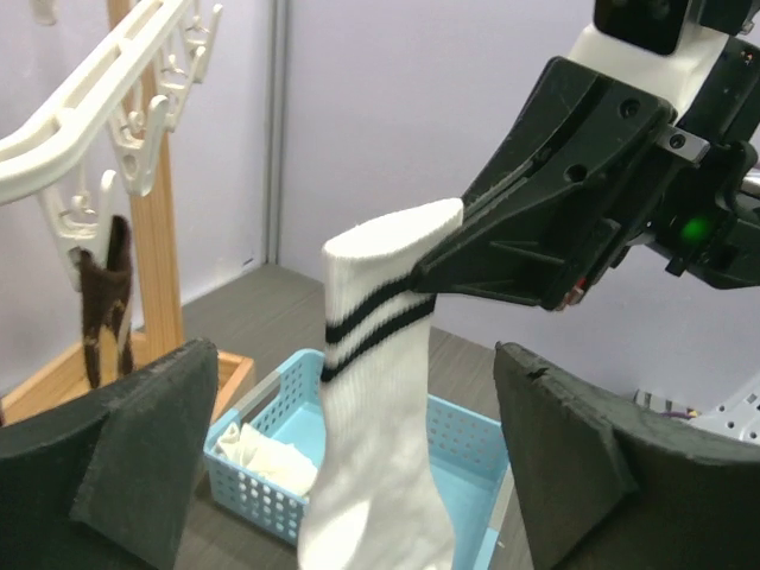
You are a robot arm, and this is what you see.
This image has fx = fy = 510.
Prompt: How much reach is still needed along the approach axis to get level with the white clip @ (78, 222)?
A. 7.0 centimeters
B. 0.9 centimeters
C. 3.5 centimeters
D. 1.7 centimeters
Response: A. 7.0 centimeters

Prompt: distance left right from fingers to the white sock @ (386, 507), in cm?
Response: 1.3 centimeters to the right.

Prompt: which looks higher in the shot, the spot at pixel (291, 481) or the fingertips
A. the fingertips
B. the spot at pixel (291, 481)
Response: A. the fingertips

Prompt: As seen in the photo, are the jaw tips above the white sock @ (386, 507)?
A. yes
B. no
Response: A. yes

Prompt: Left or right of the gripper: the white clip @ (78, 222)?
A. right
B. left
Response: B. left

